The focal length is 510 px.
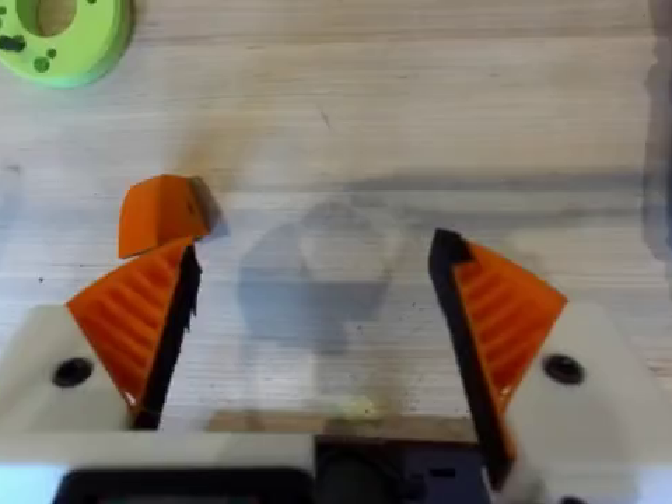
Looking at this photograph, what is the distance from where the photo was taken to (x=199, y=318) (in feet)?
1.099

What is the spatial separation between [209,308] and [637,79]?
30.8 centimetres

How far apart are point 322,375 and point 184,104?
202 millimetres

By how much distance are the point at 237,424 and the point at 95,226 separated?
16.3cm

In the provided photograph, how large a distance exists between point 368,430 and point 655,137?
0.846 feet

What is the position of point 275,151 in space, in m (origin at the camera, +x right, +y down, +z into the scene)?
(-0.040, -0.066, 0.334)

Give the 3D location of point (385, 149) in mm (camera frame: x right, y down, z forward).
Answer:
(32, -67, 333)

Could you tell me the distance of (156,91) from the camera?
33.4 cm

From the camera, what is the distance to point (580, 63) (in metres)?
0.330

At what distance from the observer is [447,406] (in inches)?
13.17

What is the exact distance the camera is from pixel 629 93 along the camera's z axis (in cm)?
33.0

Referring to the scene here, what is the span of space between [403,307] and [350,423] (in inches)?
3.28

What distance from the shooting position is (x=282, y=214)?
1.096ft

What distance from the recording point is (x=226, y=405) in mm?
335

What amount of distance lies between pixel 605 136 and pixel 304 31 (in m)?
0.202

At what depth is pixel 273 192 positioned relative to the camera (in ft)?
1.096

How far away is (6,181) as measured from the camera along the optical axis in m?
0.335

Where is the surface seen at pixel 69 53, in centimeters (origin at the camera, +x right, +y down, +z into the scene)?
(-16.7, -12.4, 31.0)
